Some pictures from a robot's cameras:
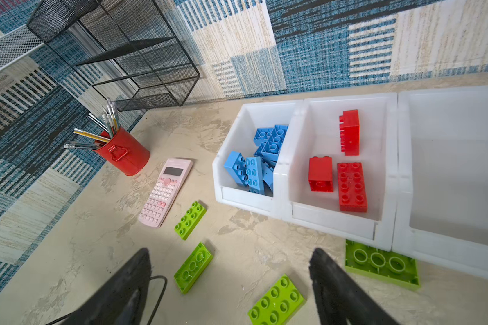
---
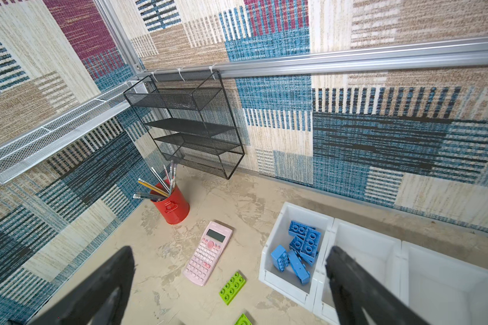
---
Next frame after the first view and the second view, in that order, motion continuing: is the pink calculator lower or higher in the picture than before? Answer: Lower
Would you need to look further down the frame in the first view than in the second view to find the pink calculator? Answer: No
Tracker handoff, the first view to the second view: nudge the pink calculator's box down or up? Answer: Down
